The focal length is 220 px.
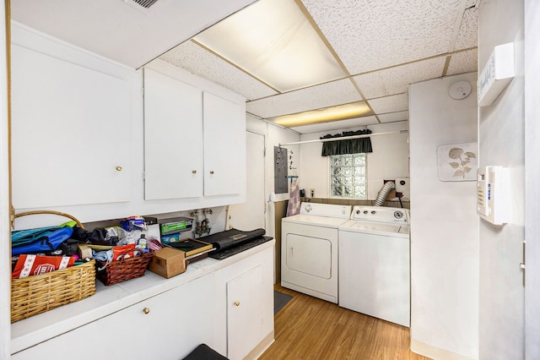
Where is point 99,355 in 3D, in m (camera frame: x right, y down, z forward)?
(-0.76, 0.78, 0.98)

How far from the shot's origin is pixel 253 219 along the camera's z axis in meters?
2.84

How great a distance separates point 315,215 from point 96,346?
2826mm

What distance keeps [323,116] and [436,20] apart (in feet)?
5.83

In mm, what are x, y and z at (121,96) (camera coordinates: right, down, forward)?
(-880, -491, 1310)

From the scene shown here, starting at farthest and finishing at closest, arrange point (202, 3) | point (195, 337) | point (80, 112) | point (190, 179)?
point (190, 179) → point (195, 337) → point (80, 112) → point (202, 3)

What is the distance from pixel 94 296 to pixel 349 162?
332 cm

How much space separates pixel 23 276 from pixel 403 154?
364 centimetres

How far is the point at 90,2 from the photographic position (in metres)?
0.87

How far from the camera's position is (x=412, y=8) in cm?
107

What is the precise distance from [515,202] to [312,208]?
9.08 feet

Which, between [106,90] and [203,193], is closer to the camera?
[106,90]

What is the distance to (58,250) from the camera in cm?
102

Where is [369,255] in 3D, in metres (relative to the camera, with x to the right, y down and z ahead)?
(1.12, 0.85, 2.48)

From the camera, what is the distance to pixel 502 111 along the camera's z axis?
787 mm

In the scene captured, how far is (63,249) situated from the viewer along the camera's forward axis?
103 centimetres

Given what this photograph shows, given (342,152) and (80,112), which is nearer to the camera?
(80,112)

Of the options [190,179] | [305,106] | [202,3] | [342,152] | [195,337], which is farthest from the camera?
[342,152]

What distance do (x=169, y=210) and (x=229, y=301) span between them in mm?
803

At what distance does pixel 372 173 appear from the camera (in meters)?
3.28

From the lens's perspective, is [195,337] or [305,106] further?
[305,106]

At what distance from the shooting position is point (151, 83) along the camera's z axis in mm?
1461

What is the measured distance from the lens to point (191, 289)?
1.37m
